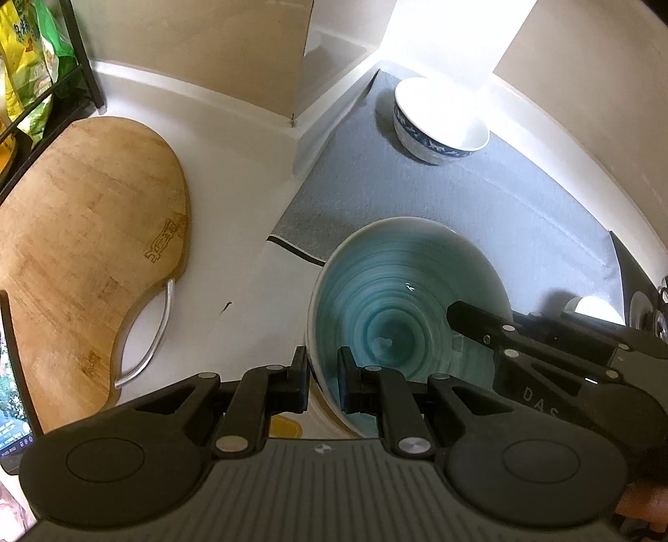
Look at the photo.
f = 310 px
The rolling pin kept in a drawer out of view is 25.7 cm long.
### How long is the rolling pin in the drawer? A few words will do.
25.7 cm long

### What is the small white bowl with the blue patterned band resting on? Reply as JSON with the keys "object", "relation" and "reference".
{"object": "white bowl with blue patterned band", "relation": "on", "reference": "grey cloth mat"}

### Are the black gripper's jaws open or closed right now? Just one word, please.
Open

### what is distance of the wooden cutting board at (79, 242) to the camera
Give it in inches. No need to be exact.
8 inches

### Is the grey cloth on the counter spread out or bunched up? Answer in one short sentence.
The grey cloth is spread out flat.

